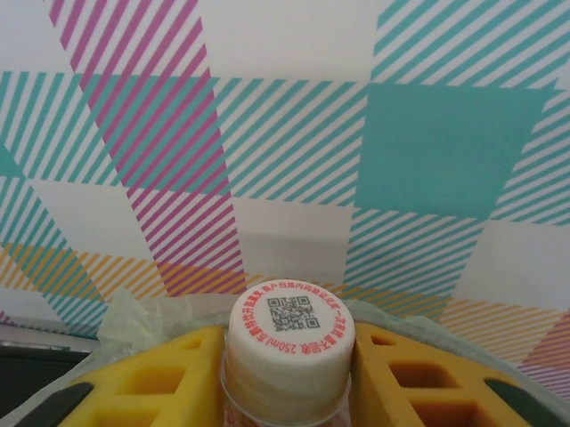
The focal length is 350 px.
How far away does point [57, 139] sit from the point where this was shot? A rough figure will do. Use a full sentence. In this image, the depth of point [57, 139] is roughly 10 in.
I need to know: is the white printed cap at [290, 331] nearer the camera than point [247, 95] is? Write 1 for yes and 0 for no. 1
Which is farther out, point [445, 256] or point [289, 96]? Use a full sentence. Depth comparison of point [445, 256] and point [289, 96]: the farther is point [445, 256].
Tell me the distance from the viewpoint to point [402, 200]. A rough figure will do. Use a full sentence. Along the camera's viewing axis, point [402, 200] is 9 in out.
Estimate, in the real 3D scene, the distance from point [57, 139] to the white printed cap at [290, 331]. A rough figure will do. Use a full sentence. A string stretched from point [57, 139] to the white printed cap at [290, 331] would measure 10 in.
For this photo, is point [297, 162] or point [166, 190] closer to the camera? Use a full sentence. Of the two, point [297, 162] and point [166, 190], the one nearest the camera is point [297, 162].
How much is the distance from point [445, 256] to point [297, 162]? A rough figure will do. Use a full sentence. A string stretched from point [445, 256] to point [297, 162] would measure 5 in.
